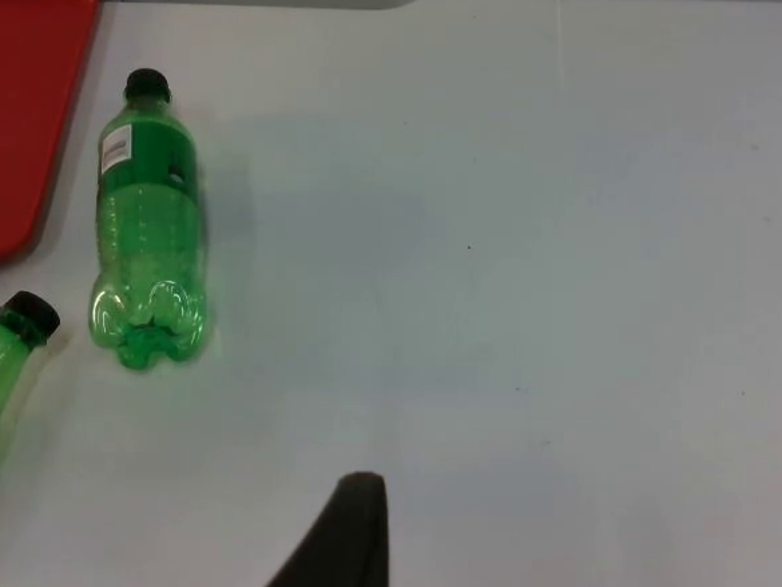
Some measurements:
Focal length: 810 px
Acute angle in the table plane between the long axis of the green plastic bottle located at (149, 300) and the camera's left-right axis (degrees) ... 82
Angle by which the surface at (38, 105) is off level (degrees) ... 1
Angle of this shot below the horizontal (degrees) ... 50
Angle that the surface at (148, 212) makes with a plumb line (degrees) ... 71
